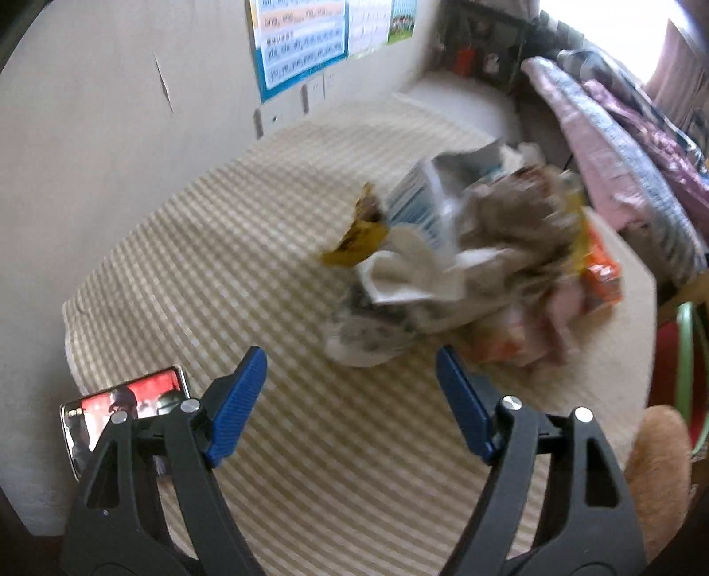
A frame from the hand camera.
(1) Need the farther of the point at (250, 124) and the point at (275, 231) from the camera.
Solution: I think the point at (250, 124).
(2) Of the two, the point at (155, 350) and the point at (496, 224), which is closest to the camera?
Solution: The point at (496, 224) is closer.
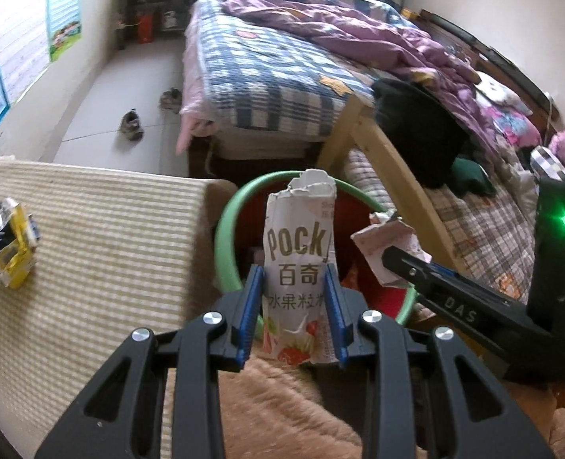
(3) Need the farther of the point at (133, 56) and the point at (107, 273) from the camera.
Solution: I think the point at (133, 56).
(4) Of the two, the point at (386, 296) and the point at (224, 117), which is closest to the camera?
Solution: The point at (386, 296) is closer.
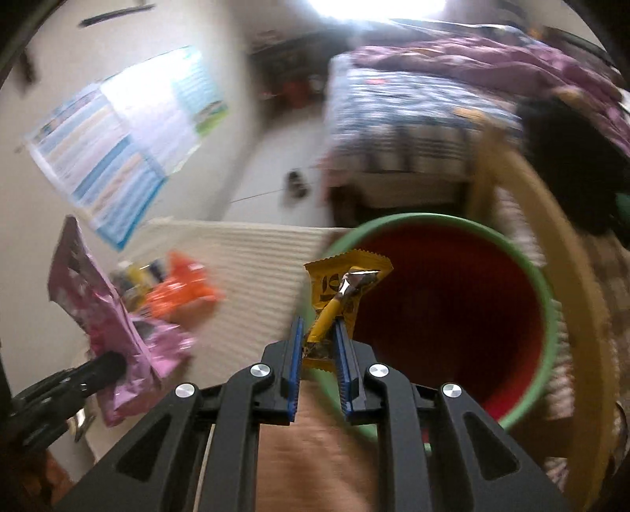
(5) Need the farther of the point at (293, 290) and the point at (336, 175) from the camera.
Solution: I think the point at (336, 175).
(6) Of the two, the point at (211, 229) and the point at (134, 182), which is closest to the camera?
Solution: The point at (211, 229) is closer.
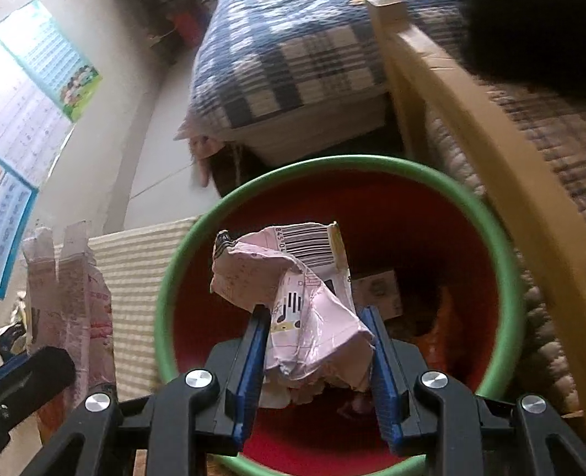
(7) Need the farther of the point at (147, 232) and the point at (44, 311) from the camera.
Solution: I think the point at (147, 232).
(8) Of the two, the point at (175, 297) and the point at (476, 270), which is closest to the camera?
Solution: The point at (476, 270) is closer.
